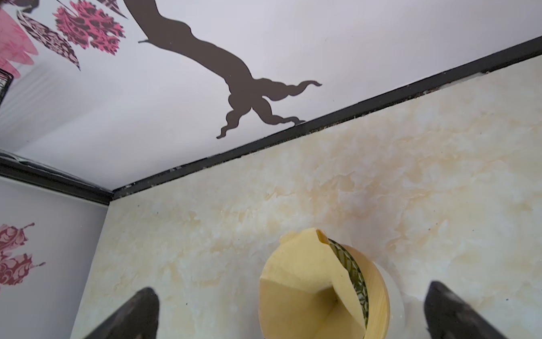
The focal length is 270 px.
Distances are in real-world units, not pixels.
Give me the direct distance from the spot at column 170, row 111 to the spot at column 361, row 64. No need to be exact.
14 in.
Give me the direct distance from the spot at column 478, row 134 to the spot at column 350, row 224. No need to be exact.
8 in.
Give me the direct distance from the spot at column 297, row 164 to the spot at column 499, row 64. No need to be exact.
13 in.
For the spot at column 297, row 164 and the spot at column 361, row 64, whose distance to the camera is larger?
The spot at column 297, row 164.
